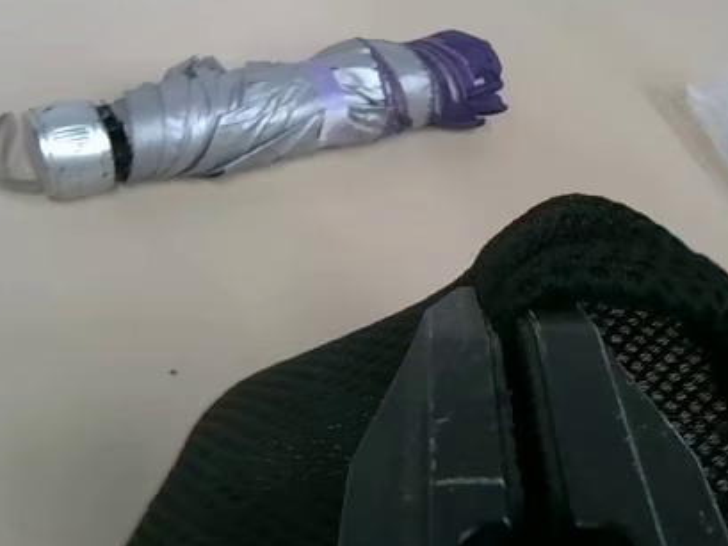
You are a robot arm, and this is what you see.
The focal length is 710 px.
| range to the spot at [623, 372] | 7 cm |
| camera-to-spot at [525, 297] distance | 9 cm |
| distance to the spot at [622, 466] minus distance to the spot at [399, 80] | -27 cm |
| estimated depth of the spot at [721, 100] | 45 cm |
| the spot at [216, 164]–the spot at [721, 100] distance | 34 cm |
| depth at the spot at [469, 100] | 36 cm |
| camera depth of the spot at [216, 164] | 31 cm |
